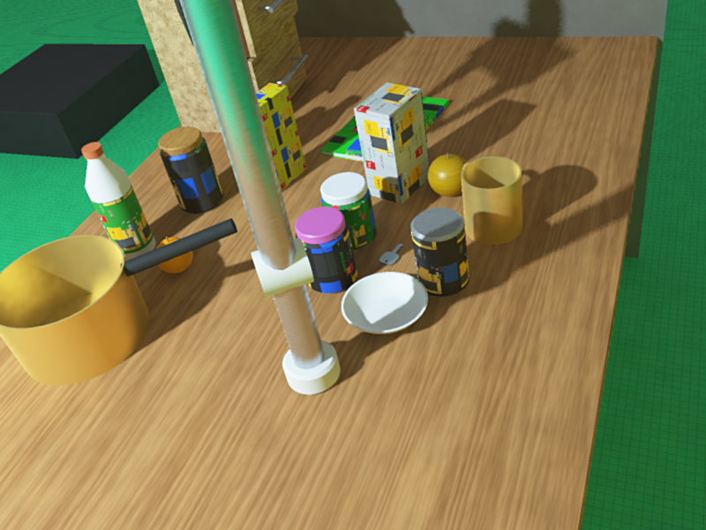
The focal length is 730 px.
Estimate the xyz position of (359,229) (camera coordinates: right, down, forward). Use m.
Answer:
(0.010, -0.055, 1.127)

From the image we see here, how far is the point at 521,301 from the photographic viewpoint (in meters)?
1.007

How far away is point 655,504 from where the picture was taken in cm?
139.7

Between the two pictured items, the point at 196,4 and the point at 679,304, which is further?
the point at 679,304

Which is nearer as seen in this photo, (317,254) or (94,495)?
(94,495)

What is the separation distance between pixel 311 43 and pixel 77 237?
0.925 m

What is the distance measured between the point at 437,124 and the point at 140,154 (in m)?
1.724

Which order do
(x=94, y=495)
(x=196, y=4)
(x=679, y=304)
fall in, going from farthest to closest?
(x=679, y=304), (x=94, y=495), (x=196, y=4)

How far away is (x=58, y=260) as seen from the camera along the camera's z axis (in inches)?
44.16

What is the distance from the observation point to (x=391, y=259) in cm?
111.7

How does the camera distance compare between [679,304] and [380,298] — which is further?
[679,304]

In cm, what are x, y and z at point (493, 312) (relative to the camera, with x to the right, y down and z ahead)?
(19.4, 6.5, 100.1)

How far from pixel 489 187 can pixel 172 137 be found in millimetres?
545

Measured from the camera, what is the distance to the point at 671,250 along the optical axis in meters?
1.926

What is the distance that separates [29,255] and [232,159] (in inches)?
21.36

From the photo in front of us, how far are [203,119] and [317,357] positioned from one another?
0.782 m

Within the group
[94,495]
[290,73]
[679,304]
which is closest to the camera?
[94,495]

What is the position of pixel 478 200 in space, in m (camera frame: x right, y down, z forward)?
(0.184, -0.095, 1.064)

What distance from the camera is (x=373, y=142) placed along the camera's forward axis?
46.37 inches

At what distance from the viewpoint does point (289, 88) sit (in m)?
1.566

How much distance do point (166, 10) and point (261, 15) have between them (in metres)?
0.179

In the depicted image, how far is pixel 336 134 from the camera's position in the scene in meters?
1.425

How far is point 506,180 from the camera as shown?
3.688ft
